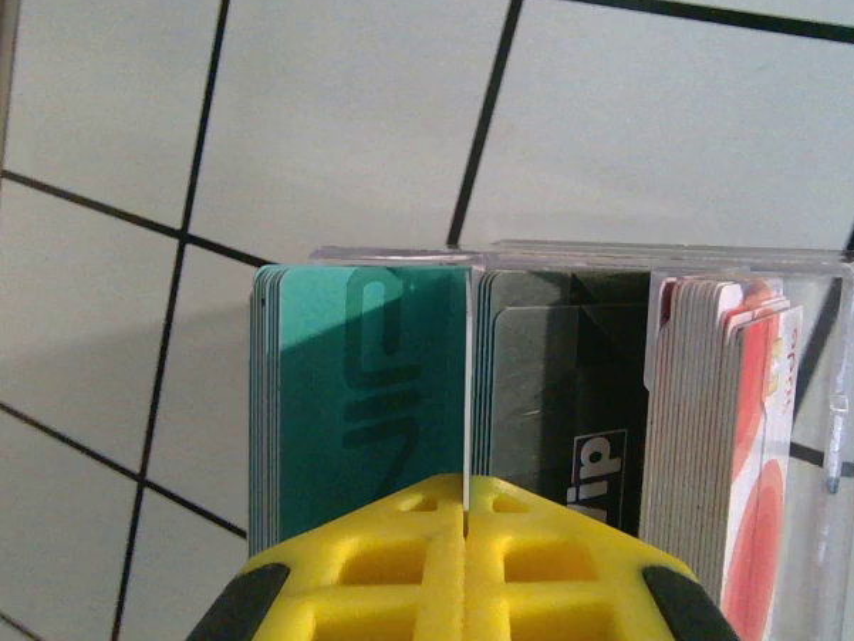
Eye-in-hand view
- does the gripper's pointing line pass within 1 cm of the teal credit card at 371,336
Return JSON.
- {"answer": false}
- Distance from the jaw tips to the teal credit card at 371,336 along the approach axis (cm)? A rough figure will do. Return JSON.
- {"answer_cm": 2}
